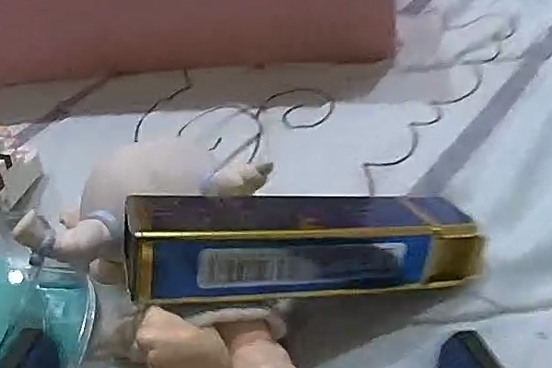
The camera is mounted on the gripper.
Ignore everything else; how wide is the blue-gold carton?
21mm
